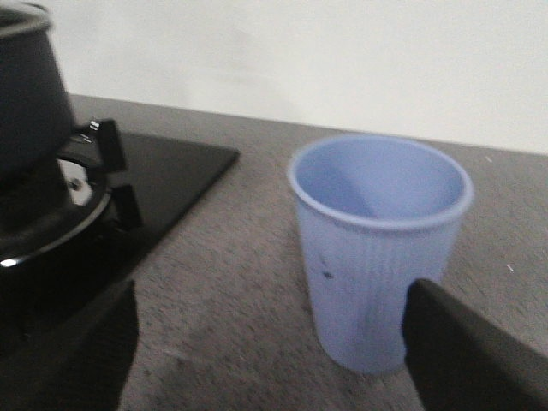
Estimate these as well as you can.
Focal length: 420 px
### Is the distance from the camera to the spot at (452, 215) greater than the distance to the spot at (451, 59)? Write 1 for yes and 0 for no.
0

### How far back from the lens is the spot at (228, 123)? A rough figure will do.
527 mm

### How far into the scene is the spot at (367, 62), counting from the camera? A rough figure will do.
456 mm

